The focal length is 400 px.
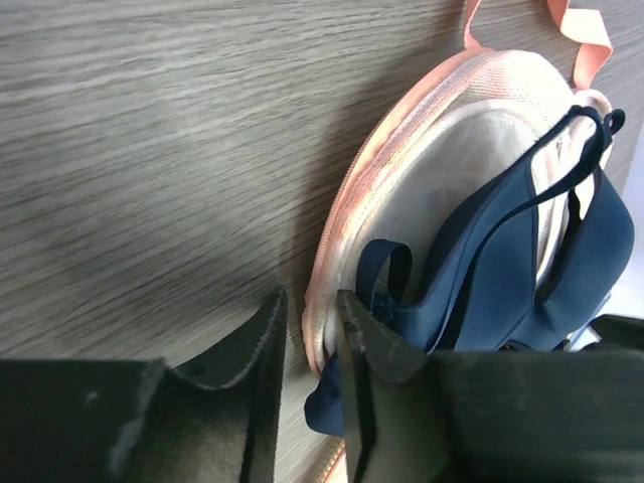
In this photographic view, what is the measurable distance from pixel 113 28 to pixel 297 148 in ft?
0.21

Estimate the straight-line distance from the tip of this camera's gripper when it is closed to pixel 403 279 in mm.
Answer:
40

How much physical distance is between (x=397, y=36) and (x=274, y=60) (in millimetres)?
59

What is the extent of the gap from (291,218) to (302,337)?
55 mm

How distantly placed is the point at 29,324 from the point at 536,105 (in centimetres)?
21.9

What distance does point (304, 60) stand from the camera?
5.02 inches

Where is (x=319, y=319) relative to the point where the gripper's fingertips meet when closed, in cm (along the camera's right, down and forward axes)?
(0.2, 1.0, -0.3)

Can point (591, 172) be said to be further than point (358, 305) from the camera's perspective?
Yes

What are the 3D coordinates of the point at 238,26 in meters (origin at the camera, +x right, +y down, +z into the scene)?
(-0.024, -0.061, 0.110)

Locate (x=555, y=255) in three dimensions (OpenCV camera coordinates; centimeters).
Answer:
(14.9, 0.7, 25.0)

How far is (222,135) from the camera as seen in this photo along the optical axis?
117 mm

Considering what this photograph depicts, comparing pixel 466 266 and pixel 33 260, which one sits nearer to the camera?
pixel 33 260

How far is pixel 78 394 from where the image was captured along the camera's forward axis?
0.03 metres

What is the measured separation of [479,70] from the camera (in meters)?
0.15

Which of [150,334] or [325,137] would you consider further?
[325,137]

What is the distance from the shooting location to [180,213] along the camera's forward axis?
11.6cm

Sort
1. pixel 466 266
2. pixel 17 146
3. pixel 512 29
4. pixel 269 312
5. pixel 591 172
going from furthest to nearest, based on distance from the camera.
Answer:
pixel 591 172 → pixel 512 29 → pixel 466 266 → pixel 269 312 → pixel 17 146

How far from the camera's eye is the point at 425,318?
162 mm

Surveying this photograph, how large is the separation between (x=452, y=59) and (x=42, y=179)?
0.466 feet

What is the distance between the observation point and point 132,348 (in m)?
0.12

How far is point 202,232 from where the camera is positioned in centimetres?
12.2

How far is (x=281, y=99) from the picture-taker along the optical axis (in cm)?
12.6

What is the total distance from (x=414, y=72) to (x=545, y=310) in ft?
0.58

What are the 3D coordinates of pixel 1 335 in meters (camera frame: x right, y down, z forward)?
(-0.078, 0.022, 0.095)

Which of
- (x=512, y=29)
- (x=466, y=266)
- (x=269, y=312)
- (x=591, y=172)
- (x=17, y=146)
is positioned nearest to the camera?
(x=17, y=146)

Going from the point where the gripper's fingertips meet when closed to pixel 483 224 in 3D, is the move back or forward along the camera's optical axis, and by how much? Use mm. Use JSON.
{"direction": "forward", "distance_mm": 29}

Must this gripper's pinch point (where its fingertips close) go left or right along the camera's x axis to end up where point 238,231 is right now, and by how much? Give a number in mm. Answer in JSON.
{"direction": "left", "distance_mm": 25}
